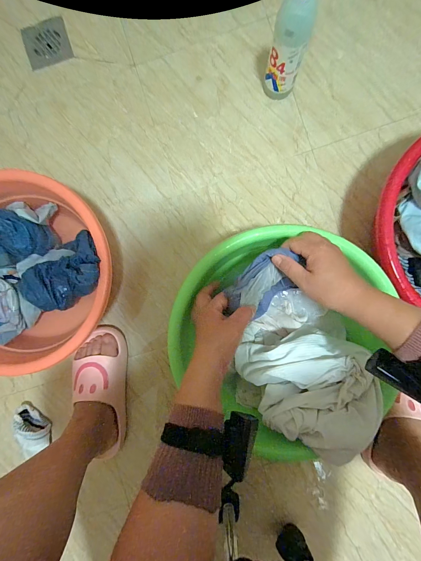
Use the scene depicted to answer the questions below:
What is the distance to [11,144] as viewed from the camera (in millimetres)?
557

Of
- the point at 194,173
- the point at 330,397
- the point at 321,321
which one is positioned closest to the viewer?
the point at 330,397

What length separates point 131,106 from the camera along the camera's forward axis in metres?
0.55

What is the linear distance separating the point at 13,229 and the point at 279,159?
52.7cm

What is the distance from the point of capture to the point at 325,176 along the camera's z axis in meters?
0.53

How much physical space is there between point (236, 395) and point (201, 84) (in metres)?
0.64

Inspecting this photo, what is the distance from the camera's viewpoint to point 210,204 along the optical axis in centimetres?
54.2

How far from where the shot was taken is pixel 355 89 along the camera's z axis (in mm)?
524

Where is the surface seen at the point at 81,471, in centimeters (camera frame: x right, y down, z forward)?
(-19.2, 28.6, 38.4)

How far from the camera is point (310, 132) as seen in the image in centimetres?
53.0

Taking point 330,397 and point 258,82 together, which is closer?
point 330,397

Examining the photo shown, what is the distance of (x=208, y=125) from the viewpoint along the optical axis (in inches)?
21.29

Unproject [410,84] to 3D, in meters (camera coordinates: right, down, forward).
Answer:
(0.402, -0.395, 0.516)

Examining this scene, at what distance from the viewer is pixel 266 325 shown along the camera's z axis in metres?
0.49

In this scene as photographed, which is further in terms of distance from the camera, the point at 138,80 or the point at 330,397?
the point at 138,80

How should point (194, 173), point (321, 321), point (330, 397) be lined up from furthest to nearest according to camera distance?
point (194, 173), point (321, 321), point (330, 397)

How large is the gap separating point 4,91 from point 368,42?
769mm

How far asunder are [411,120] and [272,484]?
0.79 metres

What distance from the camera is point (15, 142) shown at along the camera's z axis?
0.56m

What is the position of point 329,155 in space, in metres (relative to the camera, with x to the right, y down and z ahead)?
(0.246, -0.257, 0.529)

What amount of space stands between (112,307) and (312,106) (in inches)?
23.27

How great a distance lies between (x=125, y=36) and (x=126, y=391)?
29.63 inches

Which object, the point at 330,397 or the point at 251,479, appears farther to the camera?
the point at 251,479
